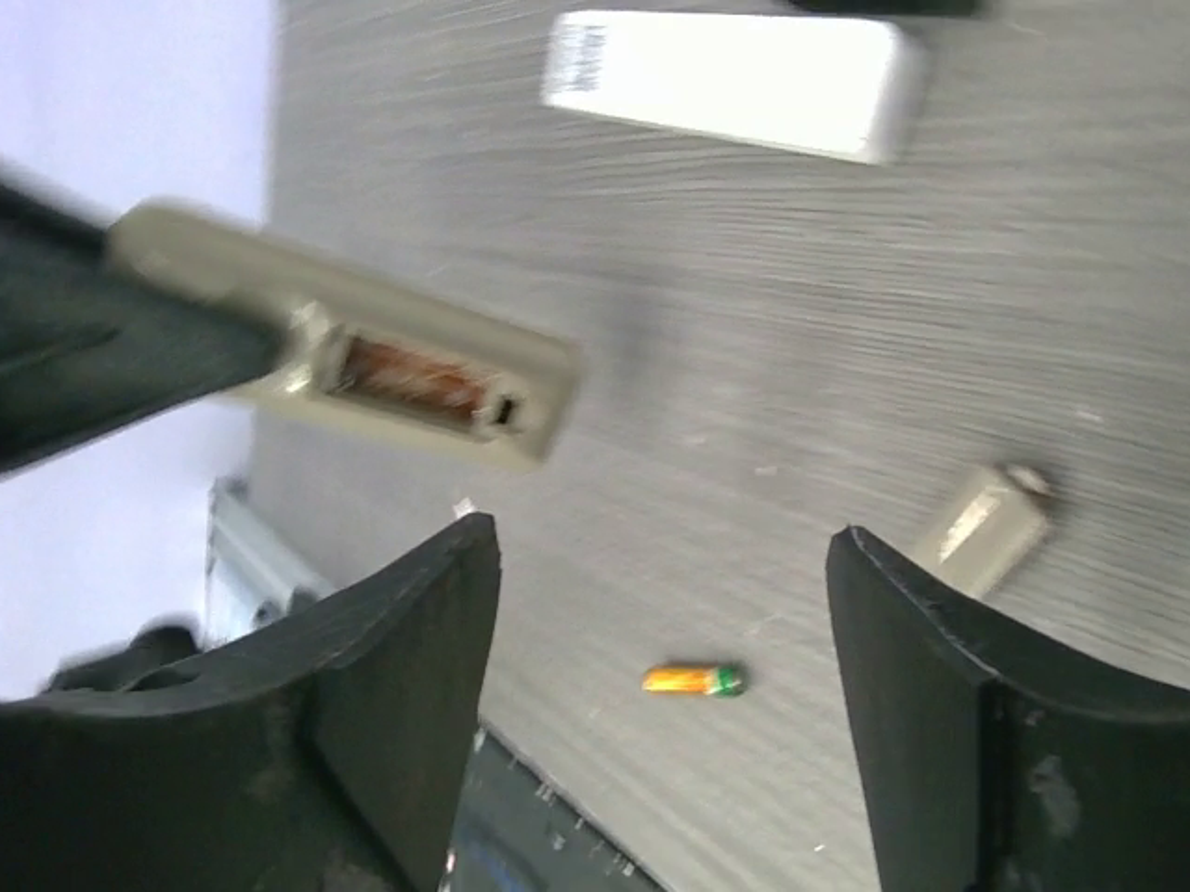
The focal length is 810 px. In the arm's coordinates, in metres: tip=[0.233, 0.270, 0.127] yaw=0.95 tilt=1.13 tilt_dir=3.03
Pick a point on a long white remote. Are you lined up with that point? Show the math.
Long white remote: pixel (785, 82)
Spot straight below the gripper: (936, 517)
Offset right in the picture ≈ -0.037 m
Offset up in the picture ≈ 0.127 m
Picture right, in the arm's axes = (cos(yaw), sin(yaw)) = (cos(0.95), sin(0.95)) = (0.582, 0.813)
Picture up, in the arm's axes = (-sin(yaw), cos(yaw)) = (-0.813, 0.582)
Move = offset right × picture right + offset up × picture up = -0.037 × (0.582, 0.813) + 0.127 × (-0.813, 0.582) = (-0.125, 0.044) m
New position = tip + move = (0.233, 0.270) + (-0.125, 0.044) = (0.108, 0.314) m
Length of the move = √((-0.125)² + 0.044²) = 0.133 m
Lined up (within 0.02 m)? 0.133 ≥ 0.02, so no
